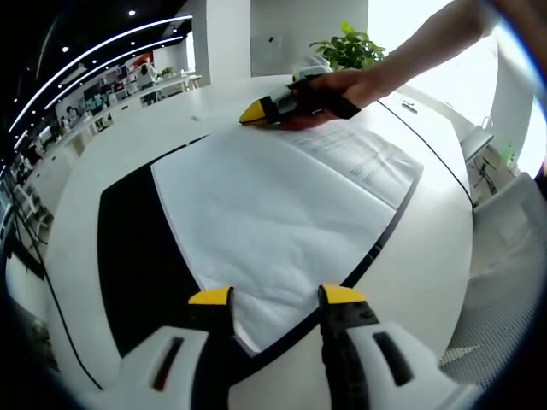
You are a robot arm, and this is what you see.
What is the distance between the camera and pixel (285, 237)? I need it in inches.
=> 5.9
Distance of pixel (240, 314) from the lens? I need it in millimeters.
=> 107
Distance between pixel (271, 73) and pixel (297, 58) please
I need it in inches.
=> 26.2
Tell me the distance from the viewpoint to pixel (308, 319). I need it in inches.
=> 4.2
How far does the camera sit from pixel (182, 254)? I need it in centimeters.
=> 13.9
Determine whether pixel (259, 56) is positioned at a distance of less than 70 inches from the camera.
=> No
